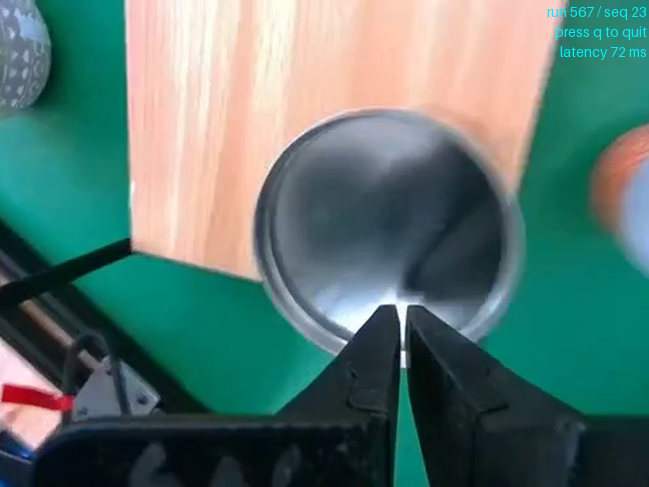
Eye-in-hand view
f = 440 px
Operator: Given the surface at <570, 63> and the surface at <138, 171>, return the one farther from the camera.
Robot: The surface at <138, 171>.
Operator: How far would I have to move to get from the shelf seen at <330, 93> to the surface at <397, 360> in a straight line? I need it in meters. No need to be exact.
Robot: 0.15 metres.
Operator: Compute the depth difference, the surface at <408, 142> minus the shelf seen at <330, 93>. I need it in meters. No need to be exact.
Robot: -0.06 metres.
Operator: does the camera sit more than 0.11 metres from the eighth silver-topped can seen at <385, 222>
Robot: Yes.
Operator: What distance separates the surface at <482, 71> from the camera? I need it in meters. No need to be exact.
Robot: 0.18 metres.
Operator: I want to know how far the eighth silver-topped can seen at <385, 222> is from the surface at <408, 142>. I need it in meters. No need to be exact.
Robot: 0.03 metres.
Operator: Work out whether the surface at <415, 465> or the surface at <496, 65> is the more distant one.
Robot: The surface at <415, 465>.
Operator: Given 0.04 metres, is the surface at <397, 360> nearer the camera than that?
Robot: No.
